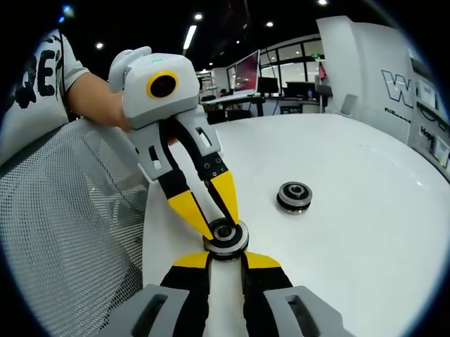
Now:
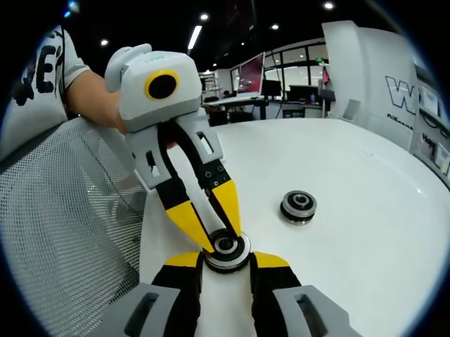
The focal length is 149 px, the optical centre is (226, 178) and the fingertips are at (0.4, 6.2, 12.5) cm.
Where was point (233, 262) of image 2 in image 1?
[231, 248]
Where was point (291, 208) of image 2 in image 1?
[287, 198]
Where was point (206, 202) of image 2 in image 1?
[205, 192]
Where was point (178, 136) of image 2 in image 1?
[179, 132]
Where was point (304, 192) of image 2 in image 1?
[299, 182]
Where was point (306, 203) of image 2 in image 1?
[302, 193]
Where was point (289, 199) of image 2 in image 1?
[285, 190]
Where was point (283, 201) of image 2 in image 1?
[279, 192]
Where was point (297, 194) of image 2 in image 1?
[293, 185]
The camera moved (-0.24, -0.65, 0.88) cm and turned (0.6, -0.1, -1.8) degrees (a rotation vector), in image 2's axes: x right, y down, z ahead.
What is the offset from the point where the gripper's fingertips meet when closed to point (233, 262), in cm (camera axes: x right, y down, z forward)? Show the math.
In image 1: (231, 248)
Lens distortion: too large to triangulate
Estimated depth ≈ 10.4 cm
Right of the camera ≈ 0.5 cm
Down from the camera ≈ 6.6 cm
From the fingertips = (right, down, depth) - fingertips = (0.5, 6.6, 10.4) - (0.4, 6.2, 12.5) = (0.1, 0.4, -2.1) cm
Between the fingers? yes
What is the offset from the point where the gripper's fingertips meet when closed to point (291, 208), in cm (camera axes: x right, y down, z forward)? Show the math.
In image 1: (287, 198)
Lens distortion: small
Corrected for the turn = (287, 198) rotated by (-0.6, 0.1, 1.8) degrees = (287, 202)
Parallax in y = 202 - 208 = -6 px, too small to triangulate
Estimated depth ≈ 14.5 cm
Right of the camera ≈ 6.9 cm
Down from the camera ≈ 3.3 cm
From the fingertips = (right, down, depth) - fingertips = (6.9, 3.3, 14.5) - (0.4, 6.2, 12.5) = (6.5, -2.9, 2.0) cm
Between the fingers? no
